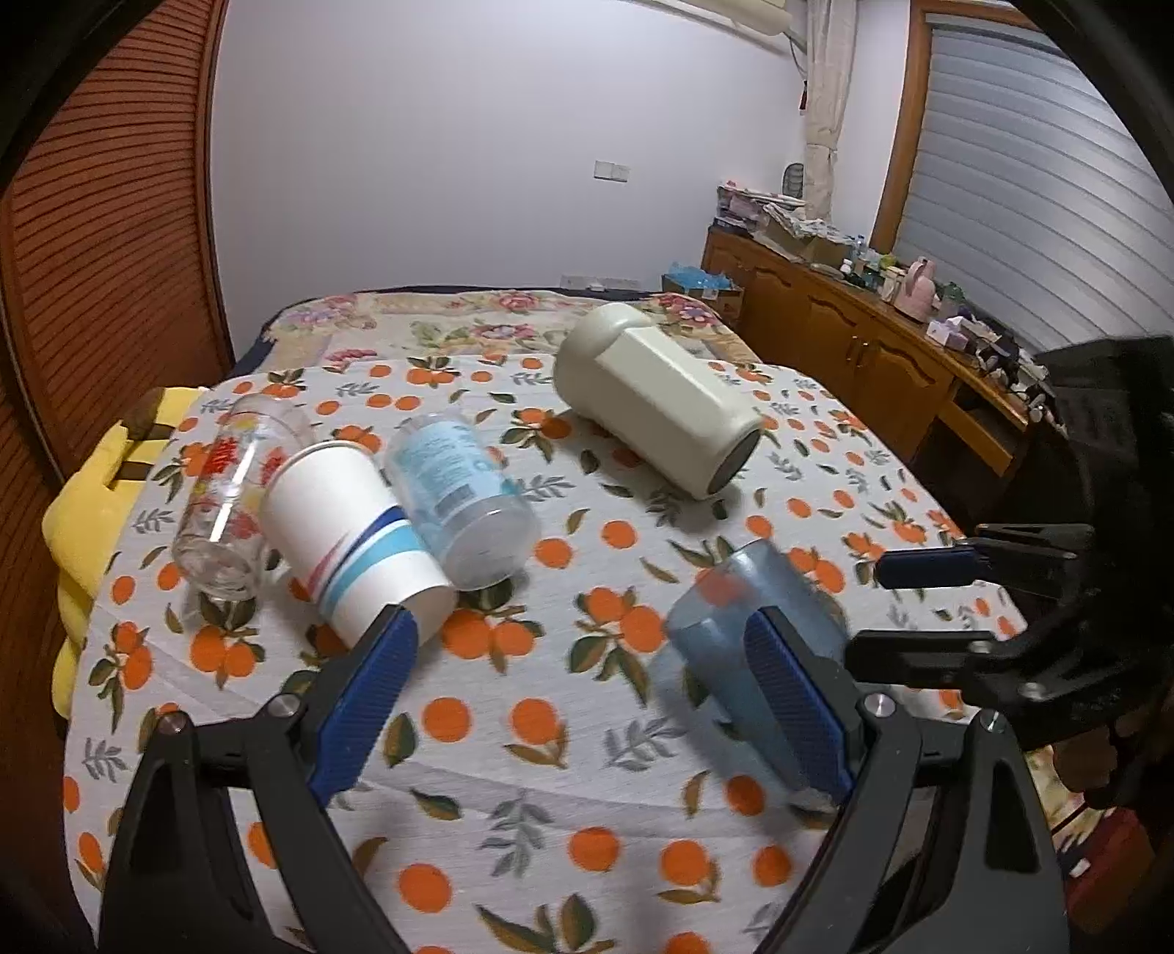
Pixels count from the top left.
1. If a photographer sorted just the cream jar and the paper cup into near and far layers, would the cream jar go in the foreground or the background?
the background
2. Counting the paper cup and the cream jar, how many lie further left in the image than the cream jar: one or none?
one
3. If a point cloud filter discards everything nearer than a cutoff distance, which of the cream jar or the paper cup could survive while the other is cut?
the cream jar
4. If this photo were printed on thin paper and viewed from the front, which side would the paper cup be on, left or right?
left
